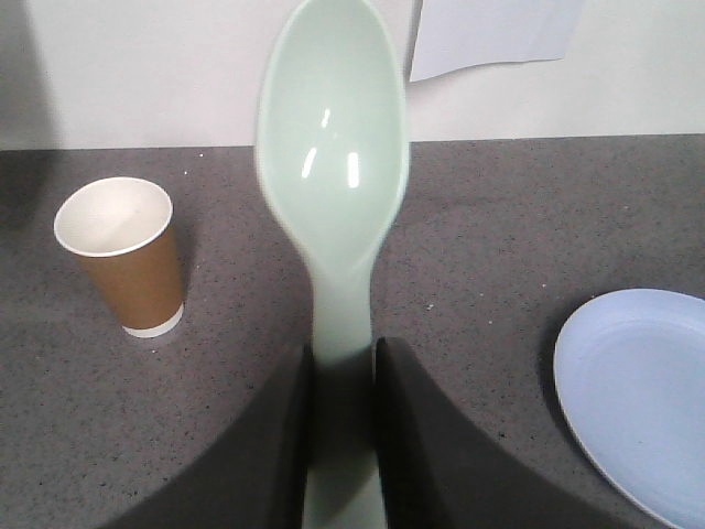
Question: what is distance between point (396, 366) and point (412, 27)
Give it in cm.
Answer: 58cm

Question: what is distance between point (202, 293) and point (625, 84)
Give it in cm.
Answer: 57cm

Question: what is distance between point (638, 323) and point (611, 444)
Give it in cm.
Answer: 13cm

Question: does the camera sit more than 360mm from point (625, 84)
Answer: yes

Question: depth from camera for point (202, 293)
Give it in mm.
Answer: 539mm

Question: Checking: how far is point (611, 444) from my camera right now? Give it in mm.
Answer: 431mm

